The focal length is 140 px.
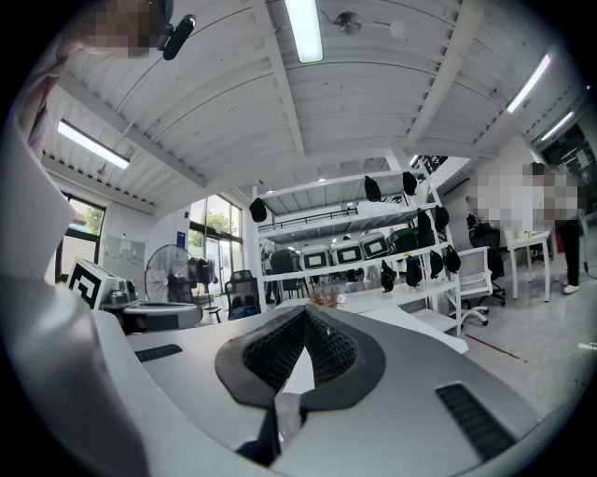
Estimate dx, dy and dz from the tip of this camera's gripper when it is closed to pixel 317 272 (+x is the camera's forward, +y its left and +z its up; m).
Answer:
(1.104, -0.121, -0.258)

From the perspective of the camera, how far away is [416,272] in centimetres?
100.9

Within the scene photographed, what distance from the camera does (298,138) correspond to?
1.668 m

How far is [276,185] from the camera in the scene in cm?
496.9

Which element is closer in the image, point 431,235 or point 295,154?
point 431,235

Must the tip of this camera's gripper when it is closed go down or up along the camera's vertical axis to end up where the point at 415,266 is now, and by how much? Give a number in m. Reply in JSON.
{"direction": "down", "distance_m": 0.207}

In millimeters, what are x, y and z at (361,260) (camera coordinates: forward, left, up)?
(1311, -554, -228)

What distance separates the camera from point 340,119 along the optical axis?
1606mm

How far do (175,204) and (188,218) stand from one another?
153.7cm

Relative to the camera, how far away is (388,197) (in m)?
1.807

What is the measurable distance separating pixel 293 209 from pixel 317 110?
137.2 centimetres

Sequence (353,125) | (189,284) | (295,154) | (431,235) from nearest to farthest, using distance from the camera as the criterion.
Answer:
1. (431,235)
2. (353,125)
3. (295,154)
4. (189,284)

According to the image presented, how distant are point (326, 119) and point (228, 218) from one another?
5.918m

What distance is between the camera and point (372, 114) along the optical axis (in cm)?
149.6

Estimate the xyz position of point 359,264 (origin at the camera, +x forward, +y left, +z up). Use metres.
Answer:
(1.167, -0.477, -0.235)

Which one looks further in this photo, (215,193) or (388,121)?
(215,193)

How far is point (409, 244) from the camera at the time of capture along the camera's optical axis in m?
1.255

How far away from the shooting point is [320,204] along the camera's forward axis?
1904 mm

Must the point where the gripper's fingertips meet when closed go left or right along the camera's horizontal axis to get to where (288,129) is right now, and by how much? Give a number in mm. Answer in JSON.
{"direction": "left", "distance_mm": 217}

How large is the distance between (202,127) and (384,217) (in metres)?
2.495

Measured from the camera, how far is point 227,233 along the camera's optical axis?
5.848 meters

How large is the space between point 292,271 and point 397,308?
990 mm

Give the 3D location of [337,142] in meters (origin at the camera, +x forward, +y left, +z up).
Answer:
(2.017, -0.531, 1.554)

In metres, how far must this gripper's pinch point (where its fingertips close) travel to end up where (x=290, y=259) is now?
1.346

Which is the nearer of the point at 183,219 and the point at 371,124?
the point at 371,124

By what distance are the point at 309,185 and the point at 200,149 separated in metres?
1.847

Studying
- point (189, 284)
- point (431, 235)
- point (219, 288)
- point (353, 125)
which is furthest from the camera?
point (219, 288)
